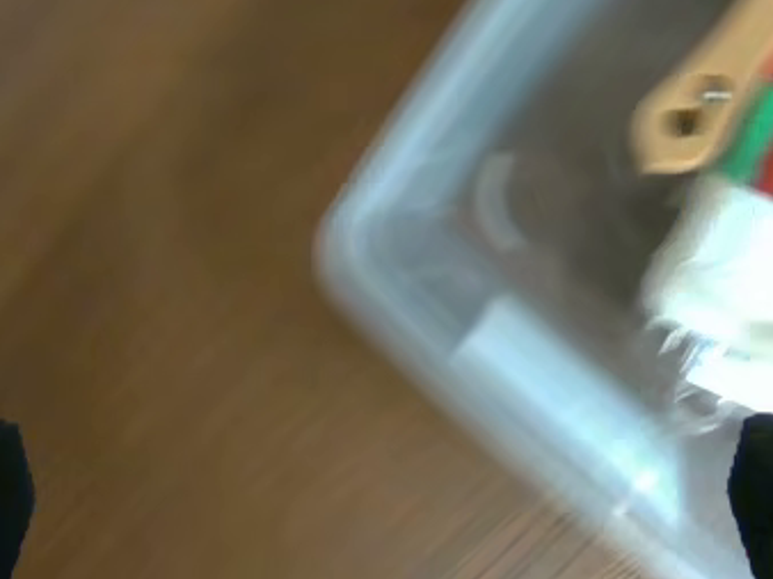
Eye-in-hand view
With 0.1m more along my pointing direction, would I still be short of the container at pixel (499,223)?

Yes

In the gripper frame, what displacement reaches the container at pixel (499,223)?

Right by 45mm; down by 67mm; forward by 187mm

